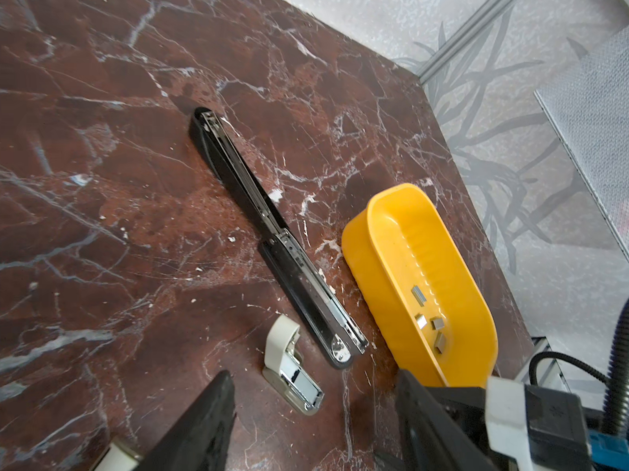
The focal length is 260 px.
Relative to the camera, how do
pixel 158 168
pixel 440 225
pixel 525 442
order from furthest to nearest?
pixel 440 225
pixel 158 168
pixel 525 442

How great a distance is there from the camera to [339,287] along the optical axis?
31.9 centimetres

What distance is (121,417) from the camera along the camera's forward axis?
0.18 meters

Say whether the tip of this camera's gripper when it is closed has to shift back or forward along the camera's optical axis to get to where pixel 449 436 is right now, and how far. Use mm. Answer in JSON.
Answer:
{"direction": "back", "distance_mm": 31}

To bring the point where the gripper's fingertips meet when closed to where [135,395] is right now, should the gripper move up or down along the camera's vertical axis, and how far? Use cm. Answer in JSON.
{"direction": "down", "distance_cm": 5.3}

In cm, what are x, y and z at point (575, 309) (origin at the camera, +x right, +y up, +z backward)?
(57.4, -15.1, -58.2)

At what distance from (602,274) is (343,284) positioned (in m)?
0.60

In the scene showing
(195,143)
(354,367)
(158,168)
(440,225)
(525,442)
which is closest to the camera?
(525,442)

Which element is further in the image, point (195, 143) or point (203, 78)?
point (203, 78)

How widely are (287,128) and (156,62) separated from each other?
15.8 cm

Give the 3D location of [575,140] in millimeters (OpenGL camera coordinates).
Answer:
(476, 162, -482)

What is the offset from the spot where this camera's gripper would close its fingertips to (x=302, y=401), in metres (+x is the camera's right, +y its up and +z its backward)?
(-0.010, -0.086, -0.139)

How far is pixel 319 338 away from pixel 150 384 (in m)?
0.15

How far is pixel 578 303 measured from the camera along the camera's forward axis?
1.896 feet

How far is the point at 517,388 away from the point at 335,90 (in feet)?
1.50

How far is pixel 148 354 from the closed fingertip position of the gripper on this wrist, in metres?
0.16

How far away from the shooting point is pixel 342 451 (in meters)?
0.25

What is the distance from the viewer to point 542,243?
2.028 feet

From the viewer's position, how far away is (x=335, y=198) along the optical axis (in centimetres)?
37.0

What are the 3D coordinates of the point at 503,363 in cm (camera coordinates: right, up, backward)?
(34.0, -21.5, -47.8)

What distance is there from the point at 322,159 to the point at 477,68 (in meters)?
0.61

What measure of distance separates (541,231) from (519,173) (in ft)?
0.45

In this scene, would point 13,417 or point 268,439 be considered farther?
point 268,439

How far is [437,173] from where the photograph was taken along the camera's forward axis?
1.969 feet

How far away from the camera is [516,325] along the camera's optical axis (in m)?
0.56

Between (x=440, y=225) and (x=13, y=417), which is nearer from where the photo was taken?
(x=13, y=417)

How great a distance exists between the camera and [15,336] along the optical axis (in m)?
0.16
